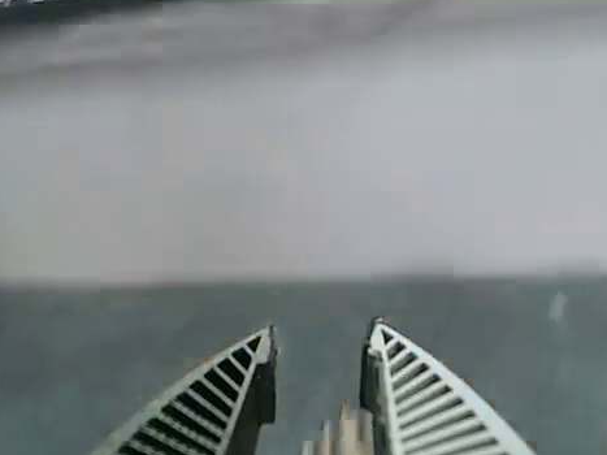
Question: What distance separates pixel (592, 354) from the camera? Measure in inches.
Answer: 18.2 inches.

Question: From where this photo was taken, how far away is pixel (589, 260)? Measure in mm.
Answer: 554 millimeters.

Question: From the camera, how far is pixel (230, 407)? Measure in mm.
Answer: 105 millimeters.

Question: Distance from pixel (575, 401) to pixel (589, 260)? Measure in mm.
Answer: 170 millimeters.

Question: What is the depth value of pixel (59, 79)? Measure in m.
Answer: 0.492 meters.

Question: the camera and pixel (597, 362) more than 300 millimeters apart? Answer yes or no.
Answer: Yes.

